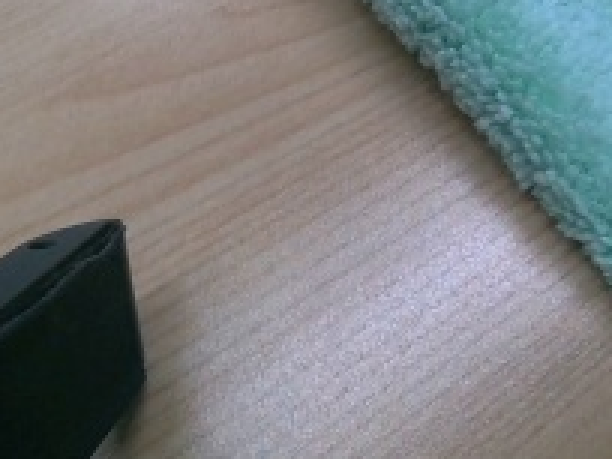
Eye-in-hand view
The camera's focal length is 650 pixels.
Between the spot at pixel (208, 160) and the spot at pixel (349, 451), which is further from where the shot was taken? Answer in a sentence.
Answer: Of the spot at pixel (349, 451) and the spot at pixel (208, 160), the one farther from the camera is the spot at pixel (208, 160).
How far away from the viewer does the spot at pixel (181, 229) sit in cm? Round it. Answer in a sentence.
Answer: In camera coordinates, the spot at pixel (181, 229) has a depth of 11 cm.
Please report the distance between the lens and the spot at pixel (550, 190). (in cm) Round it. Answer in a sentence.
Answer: Seen from the camera, the spot at pixel (550, 190) lies at a depth of 9 cm.
